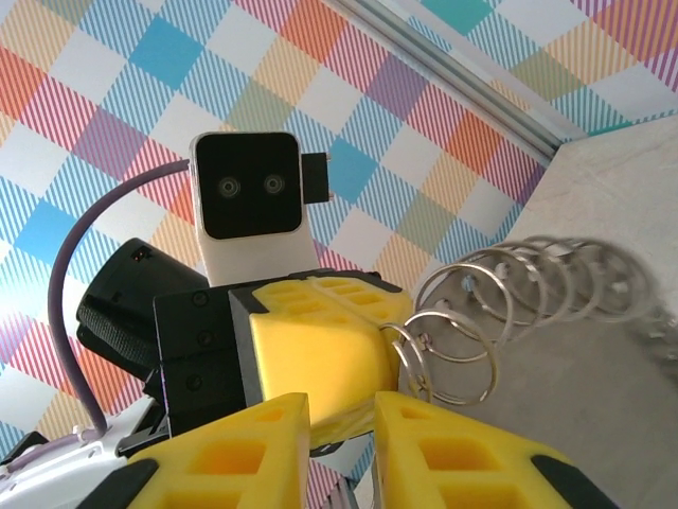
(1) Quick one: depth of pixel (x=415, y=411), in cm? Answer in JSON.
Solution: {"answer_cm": 8.0}
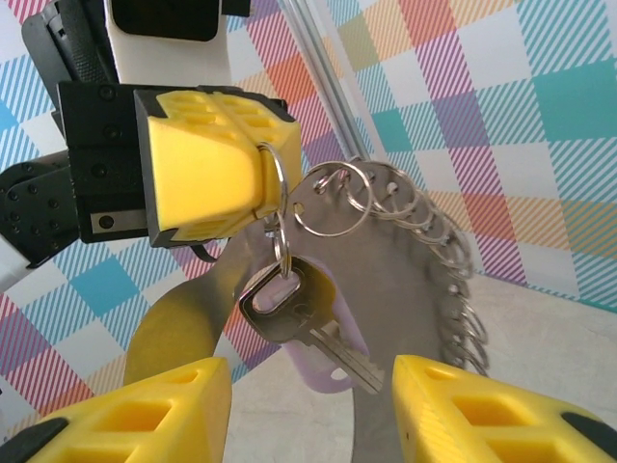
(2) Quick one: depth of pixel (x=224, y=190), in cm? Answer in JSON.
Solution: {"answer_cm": 10.6}
